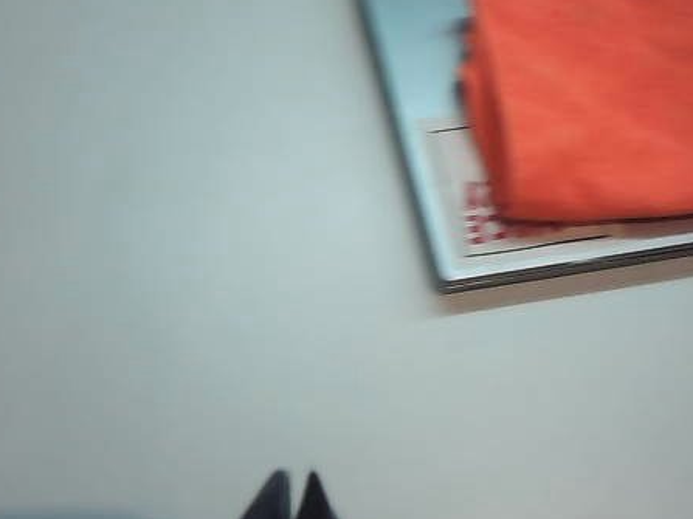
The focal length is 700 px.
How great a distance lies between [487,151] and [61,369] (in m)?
0.242

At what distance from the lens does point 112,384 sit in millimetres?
349

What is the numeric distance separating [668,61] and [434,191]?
5.99 inches

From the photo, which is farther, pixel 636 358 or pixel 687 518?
pixel 636 358

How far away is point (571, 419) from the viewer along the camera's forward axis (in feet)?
1.114

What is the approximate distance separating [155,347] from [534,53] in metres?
0.252

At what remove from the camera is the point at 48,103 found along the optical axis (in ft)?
1.363

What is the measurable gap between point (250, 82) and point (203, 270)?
12.4 centimetres

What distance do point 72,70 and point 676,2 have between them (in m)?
0.358

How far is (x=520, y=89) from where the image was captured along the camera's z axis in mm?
360

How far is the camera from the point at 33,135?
0.406m

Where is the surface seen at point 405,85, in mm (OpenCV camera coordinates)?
(34, -99, 395)

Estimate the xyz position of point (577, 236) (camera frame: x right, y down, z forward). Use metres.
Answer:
(0.118, -0.012, 0.358)

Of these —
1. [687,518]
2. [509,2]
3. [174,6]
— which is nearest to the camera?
[687,518]

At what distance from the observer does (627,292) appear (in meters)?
0.366

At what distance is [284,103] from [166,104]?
69 millimetres

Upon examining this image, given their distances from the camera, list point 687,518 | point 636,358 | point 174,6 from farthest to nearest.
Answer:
point 174,6, point 636,358, point 687,518

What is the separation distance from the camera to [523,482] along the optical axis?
1.077 ft

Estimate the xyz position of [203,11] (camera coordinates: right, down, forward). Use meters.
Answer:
(-0.091, -0.159, 0.445)

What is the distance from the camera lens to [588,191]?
0.344 metres

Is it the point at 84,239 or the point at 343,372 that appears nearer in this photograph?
the point at 343,372

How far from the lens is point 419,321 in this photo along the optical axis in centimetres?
36.0
